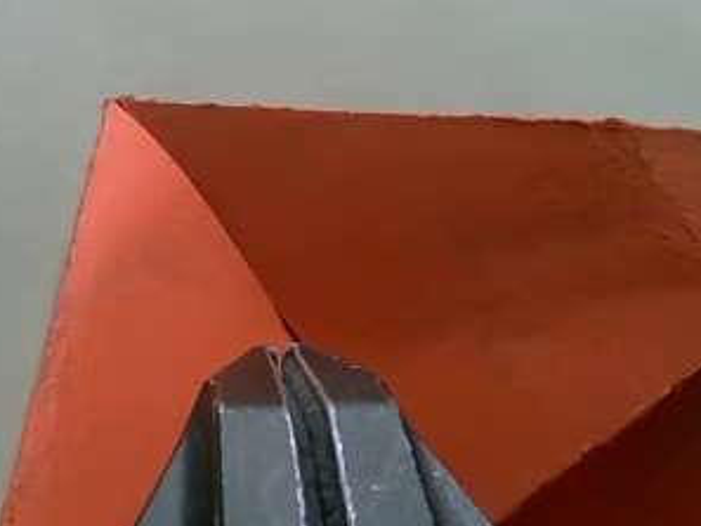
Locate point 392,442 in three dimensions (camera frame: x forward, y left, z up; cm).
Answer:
(7.1, -0.3, -1.4)

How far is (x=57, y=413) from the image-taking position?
0.309 feet

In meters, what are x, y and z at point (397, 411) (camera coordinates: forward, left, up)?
(0.075, -0.004, -0.012)

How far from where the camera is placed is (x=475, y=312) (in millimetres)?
112

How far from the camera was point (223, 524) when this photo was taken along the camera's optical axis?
0.063m

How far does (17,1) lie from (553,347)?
0.092 m

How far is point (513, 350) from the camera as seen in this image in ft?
0.365

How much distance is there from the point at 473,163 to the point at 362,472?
56mm

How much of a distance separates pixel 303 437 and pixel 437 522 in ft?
0.041

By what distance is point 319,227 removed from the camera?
11.4 cm

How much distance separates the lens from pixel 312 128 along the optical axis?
114 millimetres

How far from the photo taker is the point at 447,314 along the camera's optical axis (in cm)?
11.1

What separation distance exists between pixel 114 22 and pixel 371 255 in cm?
6.4

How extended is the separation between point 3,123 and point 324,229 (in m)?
0.045

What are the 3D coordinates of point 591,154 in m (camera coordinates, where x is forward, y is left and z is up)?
(0.116, -0.028, 0.013)

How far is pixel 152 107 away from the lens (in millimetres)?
127

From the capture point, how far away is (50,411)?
0.309ft
